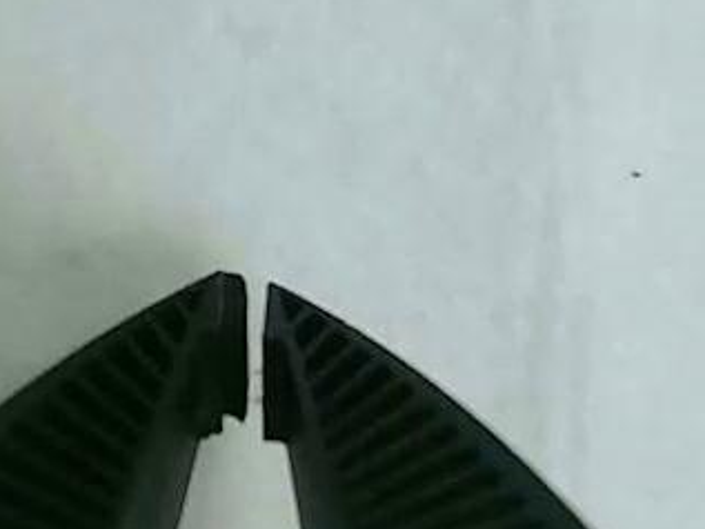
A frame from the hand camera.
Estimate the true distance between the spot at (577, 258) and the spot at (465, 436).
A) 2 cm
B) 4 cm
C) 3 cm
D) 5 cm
D
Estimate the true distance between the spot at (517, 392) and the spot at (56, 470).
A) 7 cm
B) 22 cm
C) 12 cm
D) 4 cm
A
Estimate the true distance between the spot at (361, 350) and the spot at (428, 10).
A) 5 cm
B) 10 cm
A
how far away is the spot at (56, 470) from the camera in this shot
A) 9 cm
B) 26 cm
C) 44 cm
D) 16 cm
A
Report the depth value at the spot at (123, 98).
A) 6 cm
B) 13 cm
B
